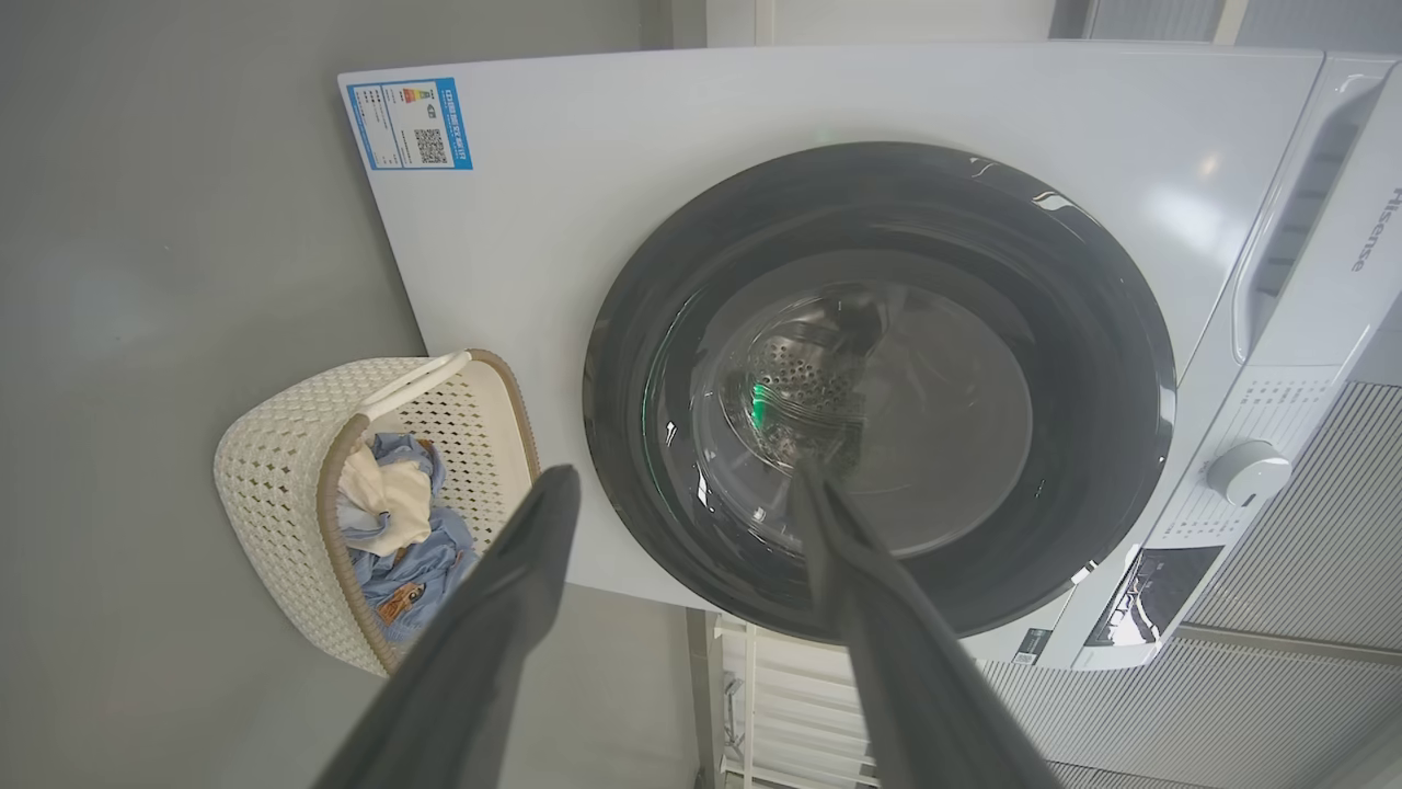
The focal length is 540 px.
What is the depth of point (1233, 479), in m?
0.40
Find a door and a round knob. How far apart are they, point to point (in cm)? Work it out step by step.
Door: at (1095, 362), depth ≈ 36.7 cm
Round knob: at (1249, 472), depth ≈ 39.4 cm
Offset across the image ≈ 16.6 cm
Depth offset = 39.4 - 36.7 = 2.7 cm
Straight-line distance = sqrt(offset across the image^2 + depth offset^2) = sqrt(16.6^2 + 2.7^2) = 16.8 cm
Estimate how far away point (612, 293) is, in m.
0.43
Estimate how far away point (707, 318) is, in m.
0.44
